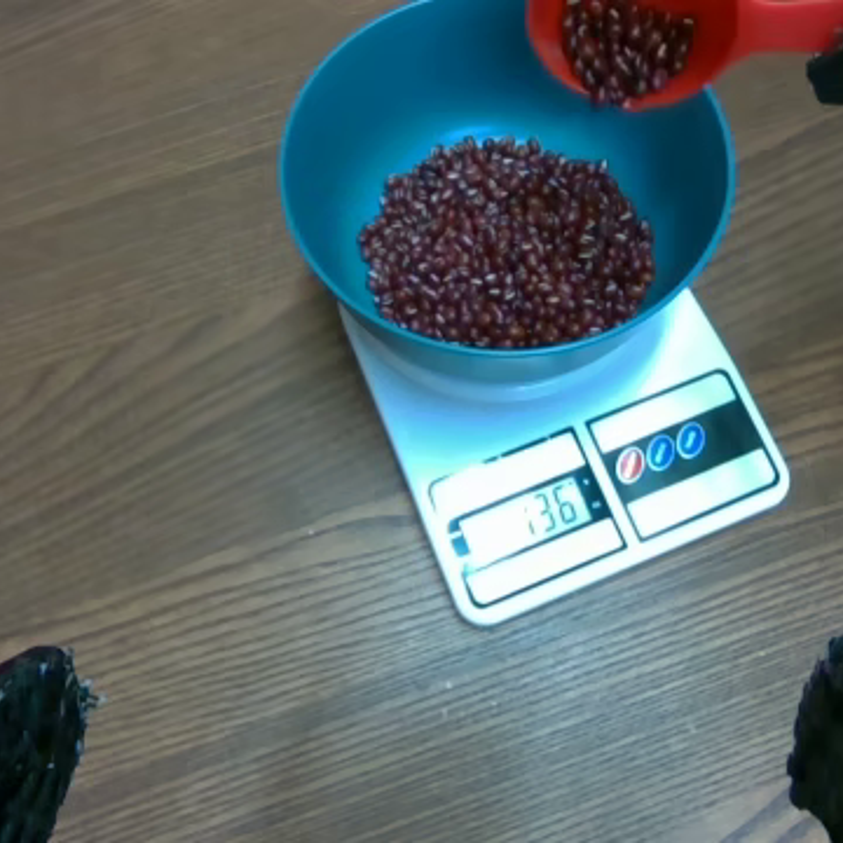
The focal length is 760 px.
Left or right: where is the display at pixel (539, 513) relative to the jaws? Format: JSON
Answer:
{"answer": "right"}
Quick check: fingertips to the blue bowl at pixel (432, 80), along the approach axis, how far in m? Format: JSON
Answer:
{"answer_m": 0.297}
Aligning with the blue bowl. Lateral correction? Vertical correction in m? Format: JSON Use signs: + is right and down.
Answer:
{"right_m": -0.009, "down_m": -0.061}
